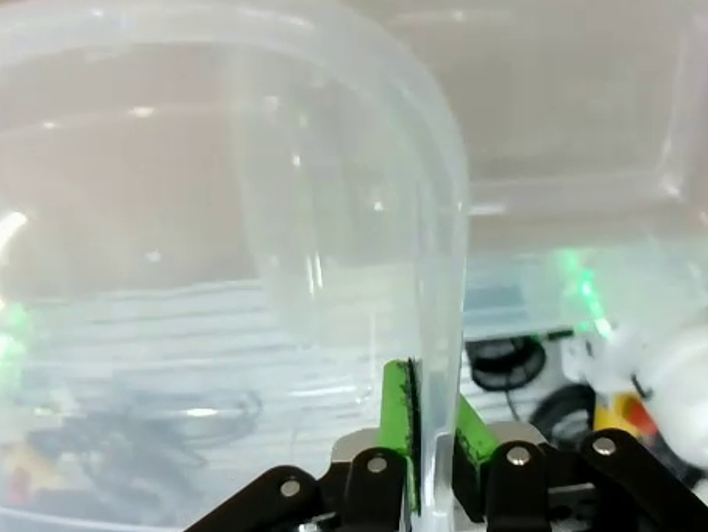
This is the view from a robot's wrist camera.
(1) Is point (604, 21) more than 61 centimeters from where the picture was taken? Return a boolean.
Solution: false
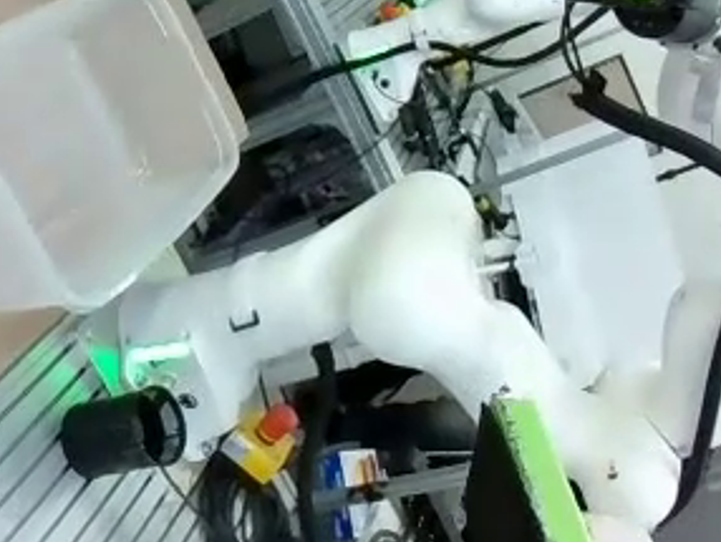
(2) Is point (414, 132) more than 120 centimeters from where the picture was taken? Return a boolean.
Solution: true
